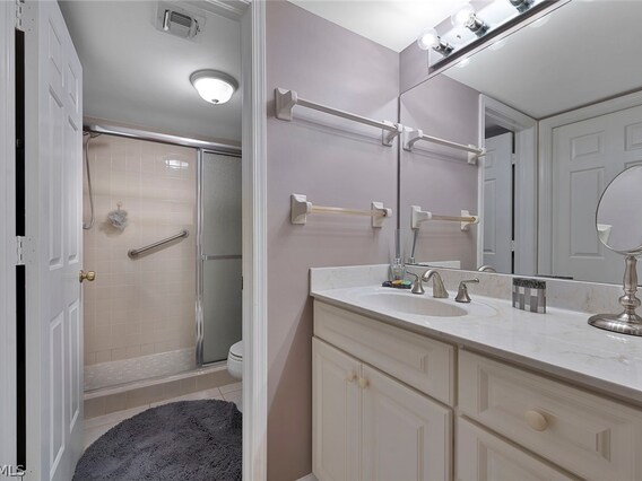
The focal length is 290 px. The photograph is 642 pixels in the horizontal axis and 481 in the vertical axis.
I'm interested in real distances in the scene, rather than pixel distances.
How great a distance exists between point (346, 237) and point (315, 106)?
62 cm

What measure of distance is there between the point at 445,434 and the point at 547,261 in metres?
0.74

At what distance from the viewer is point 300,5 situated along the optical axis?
1306mm

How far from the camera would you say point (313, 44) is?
4.44 ft

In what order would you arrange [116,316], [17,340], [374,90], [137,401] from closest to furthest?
[17,340], [374,90], [137,401], [116,316]

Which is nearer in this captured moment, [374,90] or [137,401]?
[374,90]

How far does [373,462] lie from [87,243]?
2.54 metres

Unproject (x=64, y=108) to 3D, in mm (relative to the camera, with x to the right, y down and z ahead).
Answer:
(-1032, -530, 1094)

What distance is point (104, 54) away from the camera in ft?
4.92

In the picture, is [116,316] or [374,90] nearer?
[374,90]

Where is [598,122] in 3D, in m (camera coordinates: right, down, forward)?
(0.90, -0.39, 0.99)

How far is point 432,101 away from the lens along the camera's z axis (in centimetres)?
153

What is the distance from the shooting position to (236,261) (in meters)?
2.78

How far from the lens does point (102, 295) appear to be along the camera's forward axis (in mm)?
2284

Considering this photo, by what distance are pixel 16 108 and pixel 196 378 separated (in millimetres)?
2125

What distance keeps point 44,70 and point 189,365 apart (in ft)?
7.86

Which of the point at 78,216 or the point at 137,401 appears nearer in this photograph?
the point at 78,216

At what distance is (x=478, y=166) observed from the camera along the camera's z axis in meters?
1.35

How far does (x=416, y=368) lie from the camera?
0.84 m

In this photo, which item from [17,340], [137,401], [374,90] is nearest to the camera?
[17,340]

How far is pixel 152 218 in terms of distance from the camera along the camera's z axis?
8.12 feet

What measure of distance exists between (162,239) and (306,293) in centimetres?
184

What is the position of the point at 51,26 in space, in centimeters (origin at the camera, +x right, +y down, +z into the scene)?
(-93, -74, 94)
